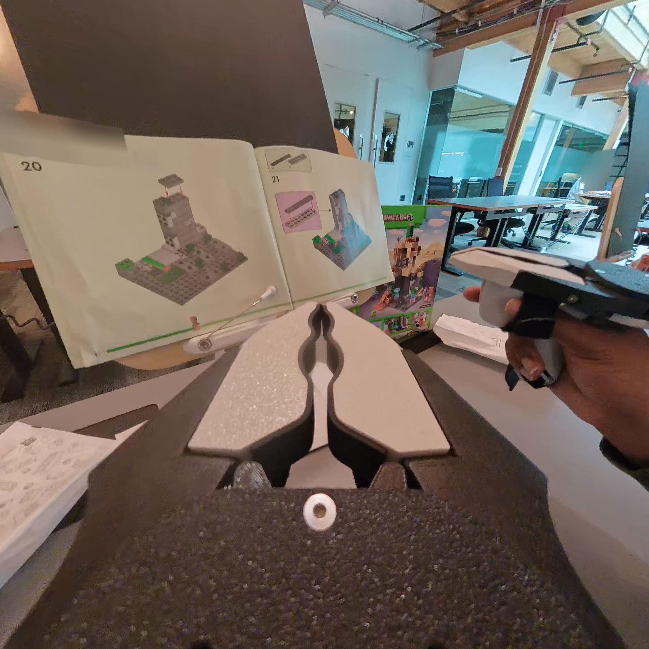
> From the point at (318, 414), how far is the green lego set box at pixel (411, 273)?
329mm.
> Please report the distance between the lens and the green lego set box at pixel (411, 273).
544mm.
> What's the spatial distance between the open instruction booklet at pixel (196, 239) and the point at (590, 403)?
366mm.
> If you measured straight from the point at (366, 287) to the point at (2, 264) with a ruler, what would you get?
1442mm.
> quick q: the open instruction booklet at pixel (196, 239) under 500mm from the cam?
Yes.
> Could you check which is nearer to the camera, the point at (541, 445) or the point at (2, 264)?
The point at (541, 445).
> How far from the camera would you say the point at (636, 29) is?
4180mm.
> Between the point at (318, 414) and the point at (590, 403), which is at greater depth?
The point at (318, 414).
